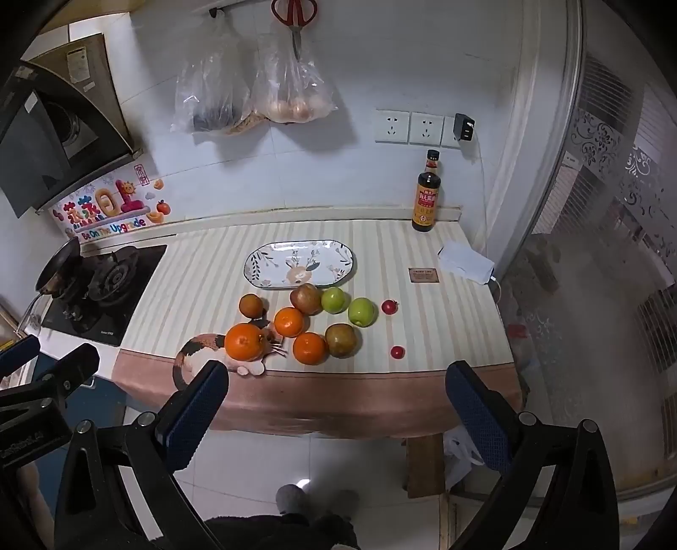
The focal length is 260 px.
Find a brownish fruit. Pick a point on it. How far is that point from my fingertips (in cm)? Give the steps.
Where the fingertips would meet: pixel (339, 359), depth ≈ 12.9 cm
Brownish fruit: pixel (306, 298), depth ≈ 53.4 cm
Ahead = object depth − fingertip depth = 53.4 − 12.9 = 40.5 cm
Right of the fingertips ≈ -6.3 cm
Down from the fingertips ≈ -1.3 cm
Distance = √(ahead² + right² + down²) = √(40.5² + (-6.3)² + (-1.3)²) = 41.0 cm
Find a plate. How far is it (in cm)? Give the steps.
Location: (276, 266)
Edges: (244, 268), (353, 261)
Apparent size = √((353 − 244)² + (268 − 261)²) = 109 px
True size ≈ 27.6 cm
Depth = focal length × true size ÷ apparent size = 260 × 27.6 ÷ 109 = 65.8 cm
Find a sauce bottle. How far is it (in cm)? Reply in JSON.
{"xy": [428, 180], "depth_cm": 60.7}
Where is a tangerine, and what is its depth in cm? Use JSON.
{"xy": [245, 340], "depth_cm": 46.2}
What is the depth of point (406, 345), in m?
0.512
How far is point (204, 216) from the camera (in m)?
0.773
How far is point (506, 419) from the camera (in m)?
0.067
